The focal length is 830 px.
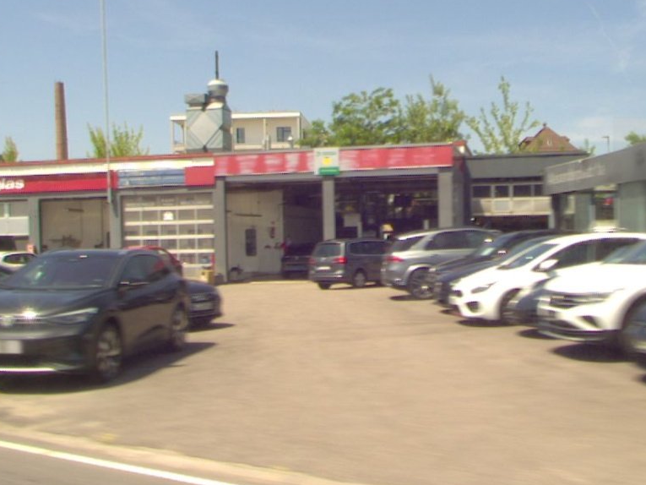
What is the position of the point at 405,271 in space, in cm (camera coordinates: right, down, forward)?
(217, 73, 2152)

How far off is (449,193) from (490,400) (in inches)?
938

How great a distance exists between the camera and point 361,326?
1587cm

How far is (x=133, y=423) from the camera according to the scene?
7.90m

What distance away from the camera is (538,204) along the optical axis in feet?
117

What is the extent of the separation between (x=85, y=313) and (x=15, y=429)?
7.28ft

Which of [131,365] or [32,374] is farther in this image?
[131,365]

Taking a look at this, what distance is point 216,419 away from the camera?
796cm

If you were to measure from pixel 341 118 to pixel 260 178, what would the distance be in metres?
21.1

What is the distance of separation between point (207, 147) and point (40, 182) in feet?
43.6

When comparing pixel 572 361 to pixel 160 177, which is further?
pixel 160 177

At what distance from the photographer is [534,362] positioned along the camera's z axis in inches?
408

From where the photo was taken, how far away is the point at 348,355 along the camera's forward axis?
469 inches

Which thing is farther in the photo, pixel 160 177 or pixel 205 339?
pixel 160 177

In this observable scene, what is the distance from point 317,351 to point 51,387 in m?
3.96

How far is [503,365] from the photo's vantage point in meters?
10.4

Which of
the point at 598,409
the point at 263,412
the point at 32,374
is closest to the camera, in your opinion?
the point at 598,409

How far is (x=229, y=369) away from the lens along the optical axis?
1107cm

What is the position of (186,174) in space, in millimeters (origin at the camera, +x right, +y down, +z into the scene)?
(-5541, -2657, 34296)

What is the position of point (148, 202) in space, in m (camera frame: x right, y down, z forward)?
(-8.51, -1.87, 41.08)

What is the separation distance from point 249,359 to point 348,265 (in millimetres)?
16531

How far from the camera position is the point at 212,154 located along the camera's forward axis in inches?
1589

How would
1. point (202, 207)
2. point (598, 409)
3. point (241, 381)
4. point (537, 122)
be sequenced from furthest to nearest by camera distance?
point (537, 122), point (202, 207), point (241, 381), point (598, 409)
